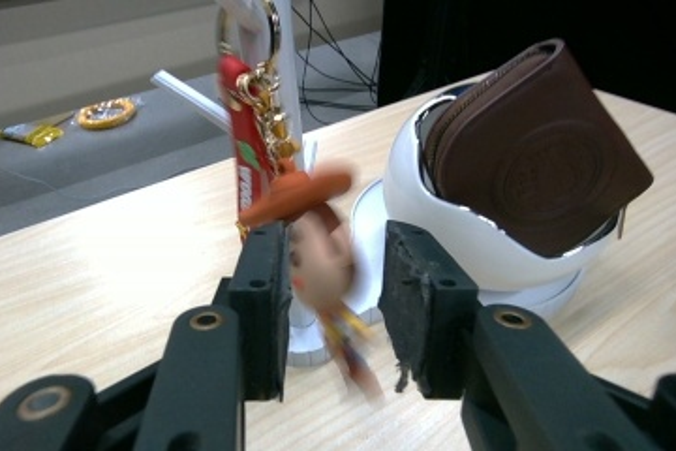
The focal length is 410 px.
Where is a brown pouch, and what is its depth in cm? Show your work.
Location: (532, 160)
Endpoints: (464, 206), (605, 112)
Size in pixels = sqrt((605 - 464)**2 + (206 - 112)**2) = 169 px
Actual size ~ 8.1 cm
Depth = focal length * actual size / size in pixels = 410 * 8.1 / 169 = 19.7 cm
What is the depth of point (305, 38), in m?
1.627
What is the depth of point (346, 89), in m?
1.923
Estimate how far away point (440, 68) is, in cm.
132.7
